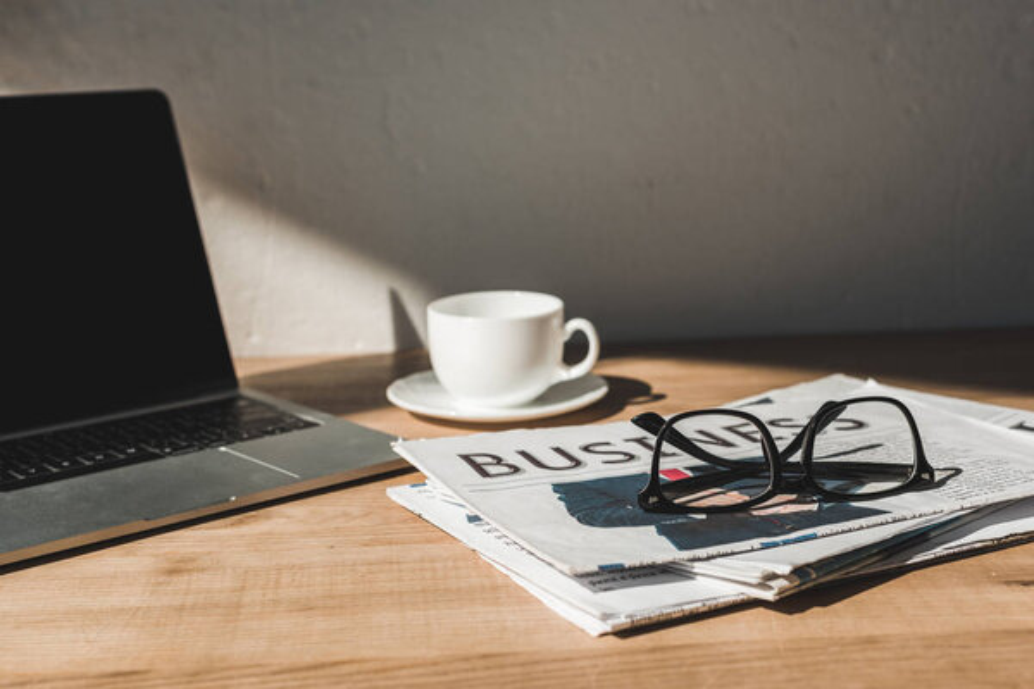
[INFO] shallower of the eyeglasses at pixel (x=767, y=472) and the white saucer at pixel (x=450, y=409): the eyeglasses
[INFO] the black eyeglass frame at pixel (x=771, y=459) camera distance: 74.7 cm
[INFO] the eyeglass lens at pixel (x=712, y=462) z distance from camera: 77.3 cm
